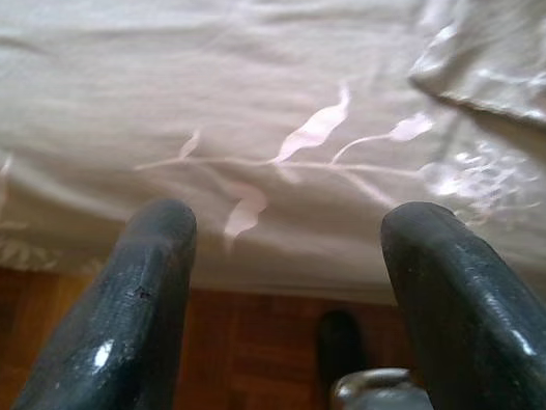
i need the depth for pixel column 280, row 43 Somewhere near 0.296 metres.
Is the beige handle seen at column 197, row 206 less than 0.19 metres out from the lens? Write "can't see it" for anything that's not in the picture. can't see it
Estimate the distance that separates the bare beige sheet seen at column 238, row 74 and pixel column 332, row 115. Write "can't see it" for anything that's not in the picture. The distance is about 0.073 metres.
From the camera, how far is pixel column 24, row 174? Close to 0.298 metres.
